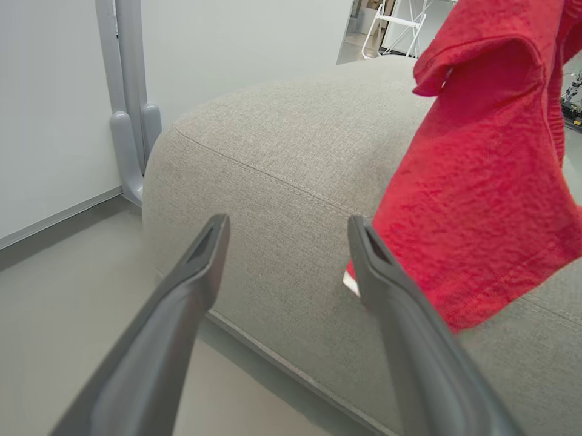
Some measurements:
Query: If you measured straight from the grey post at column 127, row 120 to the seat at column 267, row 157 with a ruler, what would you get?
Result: 39.0 centimeters.
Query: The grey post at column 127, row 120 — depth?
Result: 53.5 centimeters.
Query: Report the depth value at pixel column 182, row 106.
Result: 65.7 centimeters.
